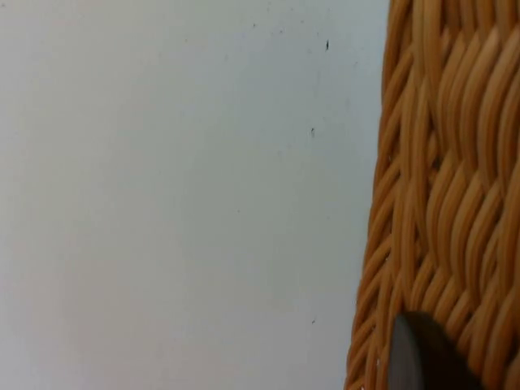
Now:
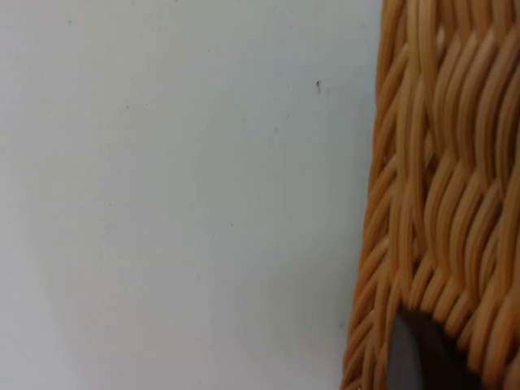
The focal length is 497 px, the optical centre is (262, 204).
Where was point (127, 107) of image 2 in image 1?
[184, 121]
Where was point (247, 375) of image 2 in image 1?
[233, 361]
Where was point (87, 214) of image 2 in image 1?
[140, 187]
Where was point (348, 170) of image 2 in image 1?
[338, 207]
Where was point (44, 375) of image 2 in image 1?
[78, 303]
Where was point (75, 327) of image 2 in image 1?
[111, 270]
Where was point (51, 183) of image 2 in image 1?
[122, 158]
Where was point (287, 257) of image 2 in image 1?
[280, 266]
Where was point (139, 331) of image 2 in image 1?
[156, 290]
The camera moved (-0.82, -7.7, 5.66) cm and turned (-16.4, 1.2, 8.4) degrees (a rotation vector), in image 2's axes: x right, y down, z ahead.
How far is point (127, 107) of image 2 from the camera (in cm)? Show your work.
In image 1: (184, 121)
Lens distortion: small
With the camera's turn undone = (184, 121) rotated by (16.4, -1.2, -8.4) degrees = (142, -22)
Disparity in y = -22 - 107 = -129 px
Pixels from centre = -22 - 204 = -226 px
Depth = (focal length * move down - pixels from centre * move ahead) / disparity = (497 * (-7.7) - (-226) * 5.66) / (-129) = (-3826.9 - (-1279.16)) / (-129) = -2547.74 / (-129) = 19.7 cm
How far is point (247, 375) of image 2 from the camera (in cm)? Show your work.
In image 1: (233, 361)
Lens distortion: small
With the camera's turn undone = (233, 361) rotated by (16.4, -1.2, -8.4) degrees = (236, 218)
Disparity in y = 218 - 375 = -157 px
Pixels from centre = 218 - 204 = 14 px
Depth = (focal length * move down - pixels from centre * move ahead) / disparity = (497 * (-7.7) - 14 * 5.66) / (-157) = (-3826.9 - 79.24) / (-157) = -3906.14 / (-157) = 24.9 cm
